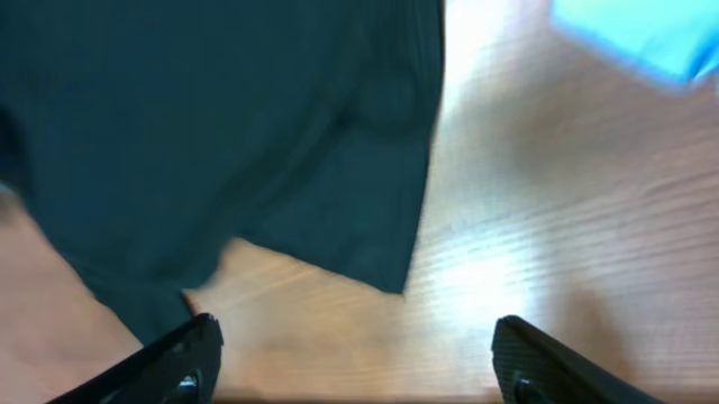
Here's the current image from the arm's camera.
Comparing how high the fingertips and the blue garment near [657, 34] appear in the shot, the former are lower.
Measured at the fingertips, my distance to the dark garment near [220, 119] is 30 centimetres.
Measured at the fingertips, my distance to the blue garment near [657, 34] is 25 centimetres.
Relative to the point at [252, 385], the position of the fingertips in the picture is higher.
